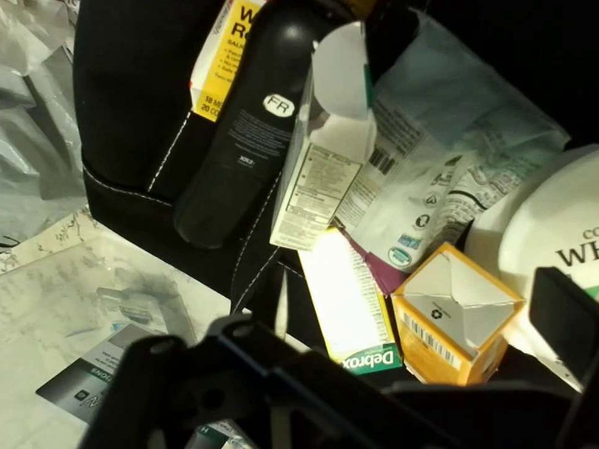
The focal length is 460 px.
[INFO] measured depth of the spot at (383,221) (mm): 226
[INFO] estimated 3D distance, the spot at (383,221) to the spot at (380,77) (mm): 68
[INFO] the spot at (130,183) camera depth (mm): 323
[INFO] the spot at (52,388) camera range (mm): 378
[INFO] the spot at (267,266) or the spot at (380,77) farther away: spot at (267,266)
